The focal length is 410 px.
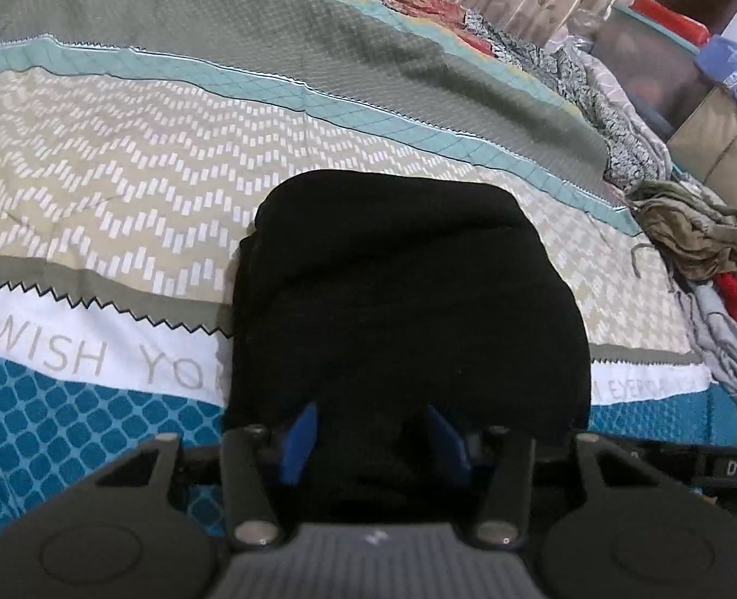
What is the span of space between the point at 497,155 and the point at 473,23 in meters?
0.747

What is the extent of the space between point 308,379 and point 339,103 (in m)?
0.408

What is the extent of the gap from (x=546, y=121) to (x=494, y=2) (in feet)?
2.733

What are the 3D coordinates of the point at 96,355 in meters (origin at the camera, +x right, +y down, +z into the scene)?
(-0.123, 0.024, 0.151)

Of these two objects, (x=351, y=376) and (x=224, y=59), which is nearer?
(x=351, y=376)

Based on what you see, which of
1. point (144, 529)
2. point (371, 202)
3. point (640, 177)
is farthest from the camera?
point (640, 177)

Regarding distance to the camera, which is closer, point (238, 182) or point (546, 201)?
point (238, 182)

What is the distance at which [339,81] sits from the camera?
49.3 cm

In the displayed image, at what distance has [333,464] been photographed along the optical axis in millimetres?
128

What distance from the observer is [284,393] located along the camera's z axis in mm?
144

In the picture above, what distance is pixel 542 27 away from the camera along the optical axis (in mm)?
1160

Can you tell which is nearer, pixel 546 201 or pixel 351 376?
pixel 351 376

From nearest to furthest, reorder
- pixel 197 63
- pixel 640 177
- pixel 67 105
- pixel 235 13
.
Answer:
pixel 67 105 < pixel 197 63 < pixel 235 13 < pixel 640 177

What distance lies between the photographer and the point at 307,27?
50.5 cm

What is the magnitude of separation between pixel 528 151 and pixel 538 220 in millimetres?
259

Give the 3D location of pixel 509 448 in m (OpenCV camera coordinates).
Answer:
(0.035, 0.037, 0.092)

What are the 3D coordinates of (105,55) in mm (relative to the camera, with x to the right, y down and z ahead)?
(-299, -280, 325)

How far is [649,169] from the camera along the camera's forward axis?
2.547 feet

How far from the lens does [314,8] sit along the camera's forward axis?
496 mm

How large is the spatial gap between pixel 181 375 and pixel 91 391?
0.044 m

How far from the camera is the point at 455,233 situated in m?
0.195

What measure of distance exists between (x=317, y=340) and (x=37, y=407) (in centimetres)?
12.7

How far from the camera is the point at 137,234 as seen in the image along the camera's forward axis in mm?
204
